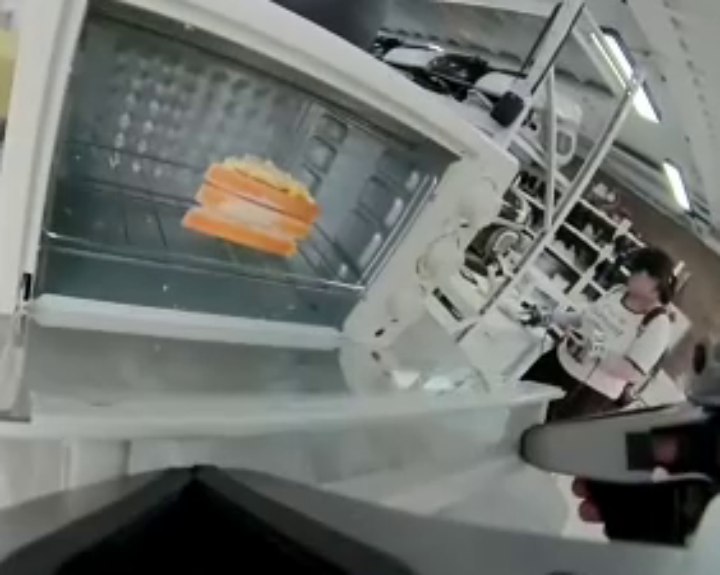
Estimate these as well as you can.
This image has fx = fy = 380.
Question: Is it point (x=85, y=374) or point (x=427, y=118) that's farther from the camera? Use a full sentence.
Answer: Of point (x=85, y=374) and point (x=427, y=118), the camera is farther from point (x=427, y=118).

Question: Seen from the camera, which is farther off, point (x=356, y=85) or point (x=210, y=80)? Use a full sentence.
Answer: Comparing point (x=356, y=85) with point (x=210, y=80), the object at greater depth is point (x=210, y=80).

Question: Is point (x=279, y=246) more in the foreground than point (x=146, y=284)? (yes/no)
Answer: no

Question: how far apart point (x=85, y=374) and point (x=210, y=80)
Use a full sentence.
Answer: The distance of point (x=85, y=374) from point (x=210, y=80) is about 36.4 centimeters.

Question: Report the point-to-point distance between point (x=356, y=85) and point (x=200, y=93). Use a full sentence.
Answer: The distance of point (x=356, y=85) from point (x=200, y=93) is about 25.9 centimeters.

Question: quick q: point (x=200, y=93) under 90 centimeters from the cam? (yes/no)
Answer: yes

